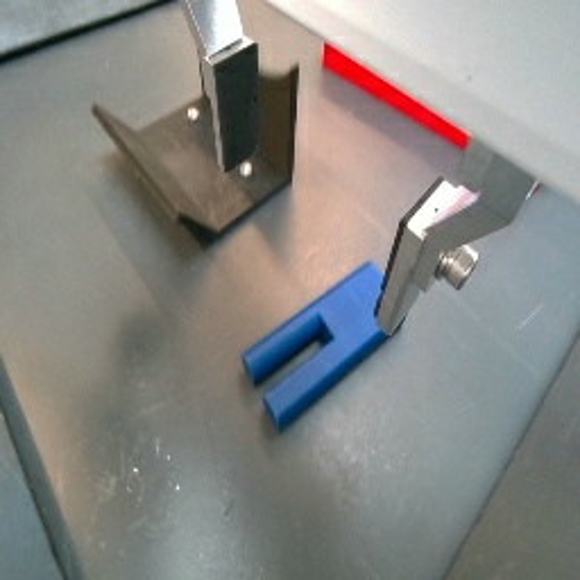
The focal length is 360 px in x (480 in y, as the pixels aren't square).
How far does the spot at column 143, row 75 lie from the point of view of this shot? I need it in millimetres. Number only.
362
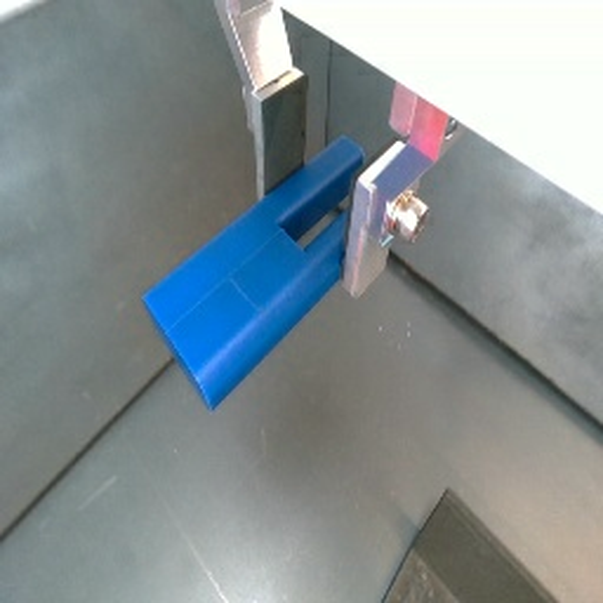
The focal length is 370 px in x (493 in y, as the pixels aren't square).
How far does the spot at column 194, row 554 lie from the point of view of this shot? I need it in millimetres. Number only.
250
